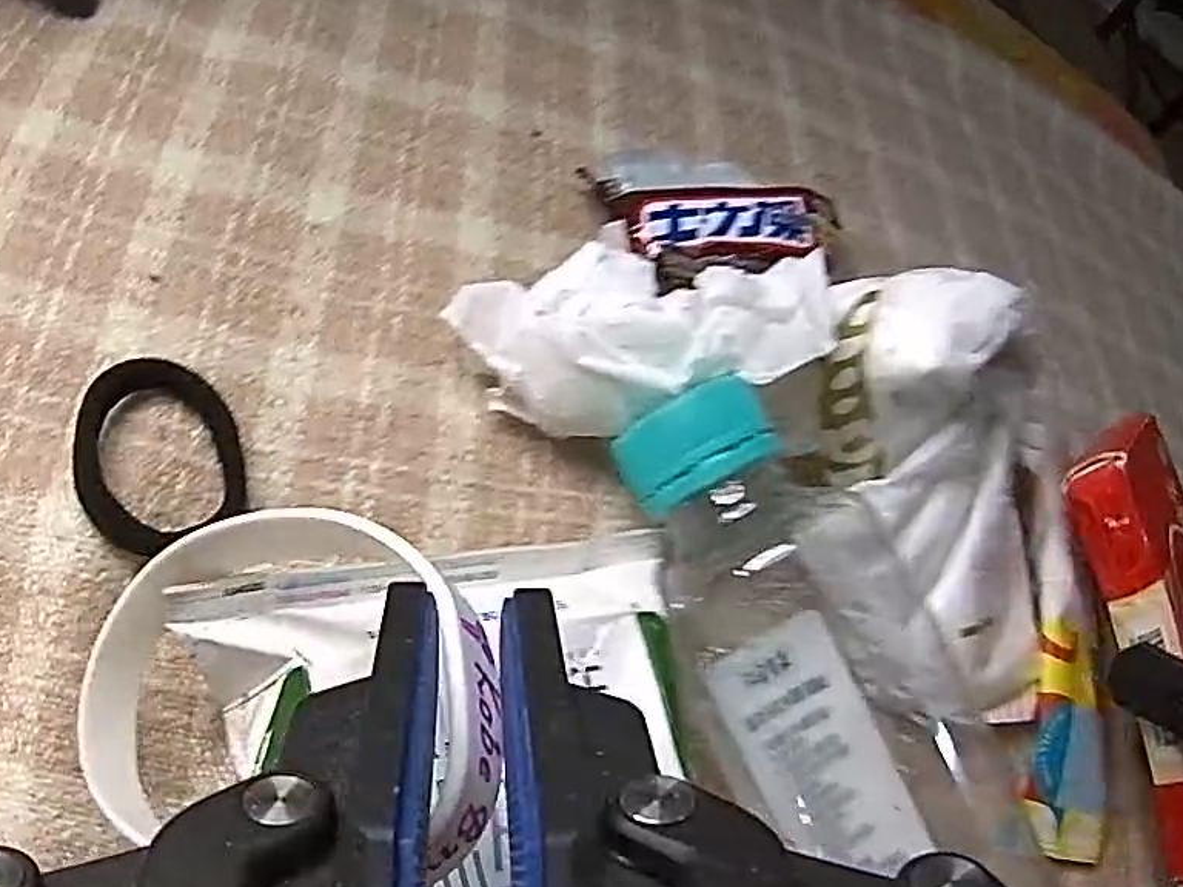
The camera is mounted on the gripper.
[request] If this image were projected onto a thin screen and watched from behind the screen, would the white paper cup appear to the right or left of the candy wrapper?
[1] right
[2] left
[reply] 1
[request] Suppose scene points in front of the lens get negative z values. Which object's z is the maximum of the two, the candy wrapper or the white paper cup?
[1] the white paper cup
[2] the candy wrapper
[reply] 1
[request] Suppose a leash fixed at the camera lets a toy go as far as the candy wrapper at most. Could the toy get to the white paper cup?
[1] yes
[2] no
[reply] 1
[request] Tallying items from right to left across the image, does the candy wrapper get tallied before the white paper cup?
[1] yes
[2] no
[reply] 1
